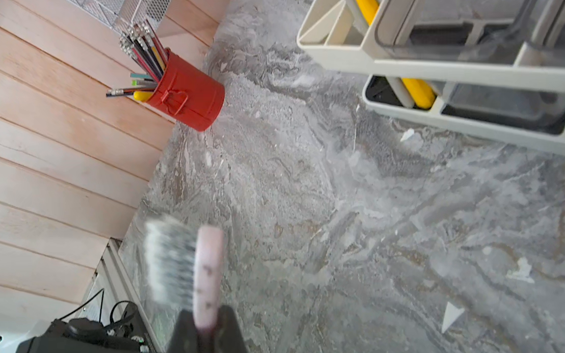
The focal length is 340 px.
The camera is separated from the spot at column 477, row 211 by 10.7 inches.
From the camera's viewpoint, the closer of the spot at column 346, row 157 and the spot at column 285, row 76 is the spot at column 346, row 157.
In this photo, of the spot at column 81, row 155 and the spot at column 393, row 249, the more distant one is the spot at column 81, row 155.
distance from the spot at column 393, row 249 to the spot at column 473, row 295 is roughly 2.2 inches
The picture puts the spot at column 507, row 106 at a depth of 10.3 inches.
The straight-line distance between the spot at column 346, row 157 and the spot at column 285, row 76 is 6.6 inches.
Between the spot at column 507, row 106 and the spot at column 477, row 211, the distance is 2.7 inches.
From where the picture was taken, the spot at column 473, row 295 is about 10.2 inches away.
